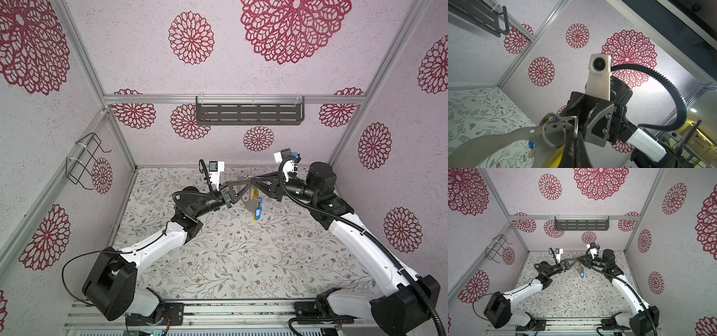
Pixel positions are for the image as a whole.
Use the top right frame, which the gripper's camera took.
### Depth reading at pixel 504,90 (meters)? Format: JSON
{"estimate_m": 0.738}

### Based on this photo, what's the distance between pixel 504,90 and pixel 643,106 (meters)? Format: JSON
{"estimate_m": 1.032}

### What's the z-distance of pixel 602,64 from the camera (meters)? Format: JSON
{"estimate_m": 0.166}

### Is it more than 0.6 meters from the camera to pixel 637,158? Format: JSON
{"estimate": false}

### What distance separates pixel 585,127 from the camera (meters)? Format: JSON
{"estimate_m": 0.107}

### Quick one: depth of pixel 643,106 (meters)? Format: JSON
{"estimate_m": 0.640}

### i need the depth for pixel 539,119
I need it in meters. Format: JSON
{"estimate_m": 0.718}

